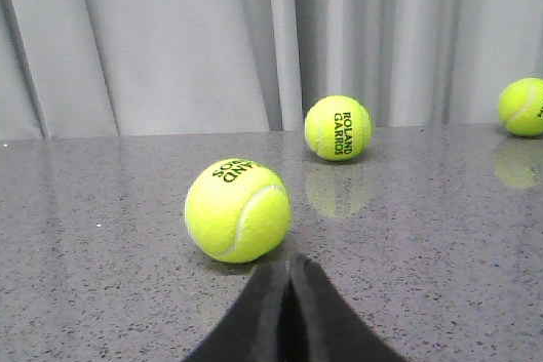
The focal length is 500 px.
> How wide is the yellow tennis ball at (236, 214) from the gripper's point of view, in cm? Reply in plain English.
To grasp the yellow tennis ball at (236, 214), the gripper must open about 6.7 cm.
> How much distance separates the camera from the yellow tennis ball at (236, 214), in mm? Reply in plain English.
The camera is separated from the yellow tennis ball at (236, 214) by 301 mm.
